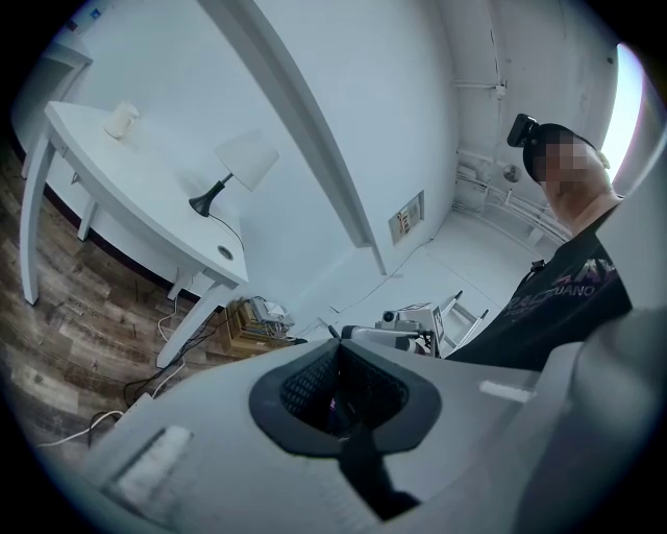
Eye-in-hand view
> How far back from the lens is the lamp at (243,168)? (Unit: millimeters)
433 mm
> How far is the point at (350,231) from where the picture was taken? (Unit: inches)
54.6 in
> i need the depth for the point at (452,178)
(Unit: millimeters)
1606 mm
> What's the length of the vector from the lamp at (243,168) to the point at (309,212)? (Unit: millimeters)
658 mm
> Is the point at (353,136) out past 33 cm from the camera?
yep
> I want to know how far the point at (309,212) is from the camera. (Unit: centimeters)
107.8 cm
